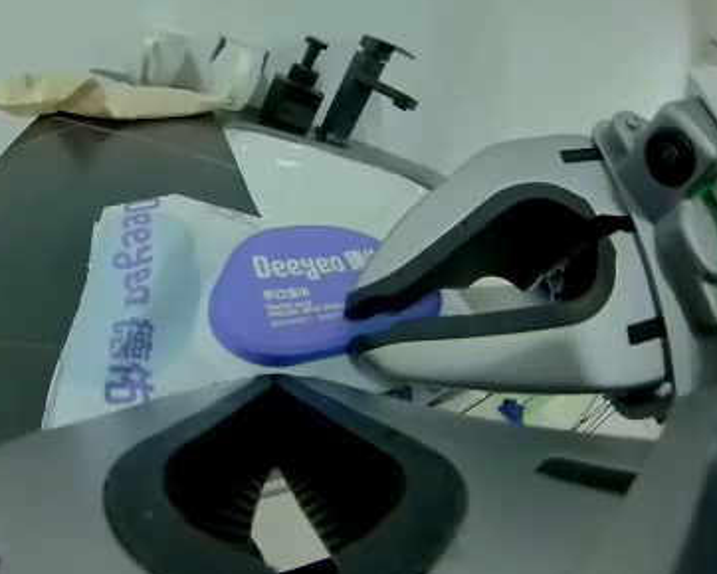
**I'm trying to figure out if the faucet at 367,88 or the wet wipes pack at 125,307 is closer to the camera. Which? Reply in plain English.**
Of the faucet at 367,88 and the wet wipes pack at 125,307, the camera is closer to the wet wipes pack.

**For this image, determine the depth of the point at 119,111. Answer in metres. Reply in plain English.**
The distance between the lens and the point at 119,111 is 0.17 m.

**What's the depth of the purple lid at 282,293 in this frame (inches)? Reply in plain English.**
Looking through the camera, the purple lid at 282,293 is about 5 in away.

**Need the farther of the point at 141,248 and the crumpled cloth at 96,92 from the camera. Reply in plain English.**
As for the point at 141,248 and the crumpled cloth at 96,92, the farther away is the crumpled cloth at 96,92.

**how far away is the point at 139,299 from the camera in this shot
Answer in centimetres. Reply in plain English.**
In this image, the depth of the point at 139,299 is roughly 8 cm.

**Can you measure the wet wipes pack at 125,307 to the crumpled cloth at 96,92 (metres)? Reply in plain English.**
The estimated distance from the crumpled cloth at 96,92 to the wet wipes pack at 125,307 is 0.21 m.

